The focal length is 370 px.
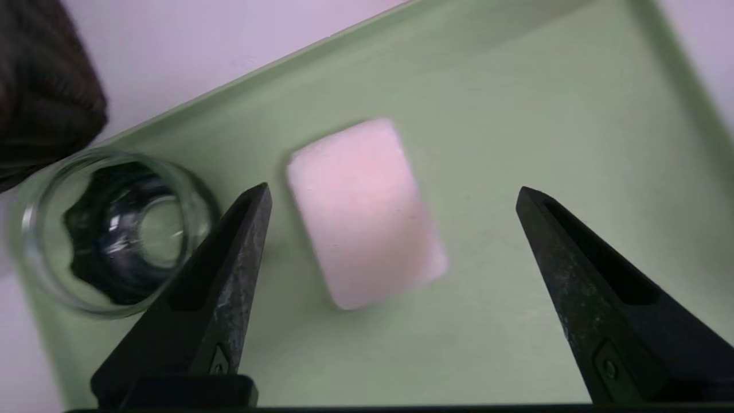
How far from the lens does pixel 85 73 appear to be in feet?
0.684

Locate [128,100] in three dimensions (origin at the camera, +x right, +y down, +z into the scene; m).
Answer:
(-0.145, -0.066, 0.223)

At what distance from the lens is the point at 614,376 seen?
0.244 feet

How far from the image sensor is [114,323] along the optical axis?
0.209m

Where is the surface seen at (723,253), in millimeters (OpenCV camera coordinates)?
(191, 24, 196)

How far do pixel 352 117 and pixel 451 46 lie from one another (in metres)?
0.071

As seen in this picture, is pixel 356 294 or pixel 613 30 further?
pixel 613 30

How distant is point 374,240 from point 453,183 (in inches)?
2.37

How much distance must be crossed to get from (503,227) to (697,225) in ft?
0.341

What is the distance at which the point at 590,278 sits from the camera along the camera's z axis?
8.1cm

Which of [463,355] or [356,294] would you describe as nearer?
[356,294]

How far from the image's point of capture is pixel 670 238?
0.649 ft

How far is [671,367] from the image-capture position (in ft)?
0.199

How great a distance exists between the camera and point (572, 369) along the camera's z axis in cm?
19.5

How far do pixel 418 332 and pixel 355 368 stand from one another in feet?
0.131

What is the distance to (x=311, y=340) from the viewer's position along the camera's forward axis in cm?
20.3

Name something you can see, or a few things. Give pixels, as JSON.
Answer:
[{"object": "glass cup", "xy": [114, 229]}]

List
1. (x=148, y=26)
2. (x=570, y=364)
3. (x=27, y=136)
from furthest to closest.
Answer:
(x=148, y=26) > (x=570, y=364) > (x=27, y=136)
